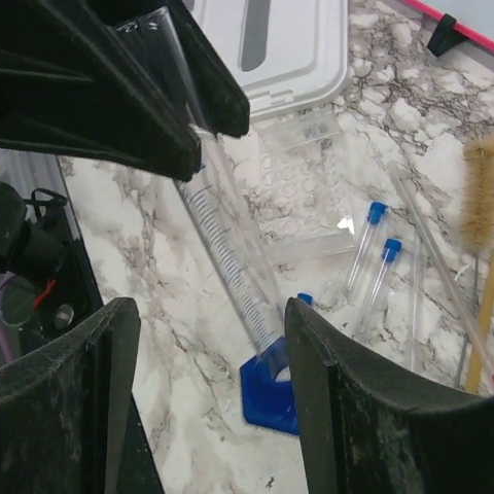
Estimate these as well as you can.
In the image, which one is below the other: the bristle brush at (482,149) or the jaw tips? The jaw tips appear below the bristle brush at (482,149) in the image.
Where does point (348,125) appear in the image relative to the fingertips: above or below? In the image, point (348,125) is above the fingertips.
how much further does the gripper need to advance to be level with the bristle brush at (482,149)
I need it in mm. 196 millimeters ahead.
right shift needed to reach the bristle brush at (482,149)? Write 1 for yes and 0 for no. 1
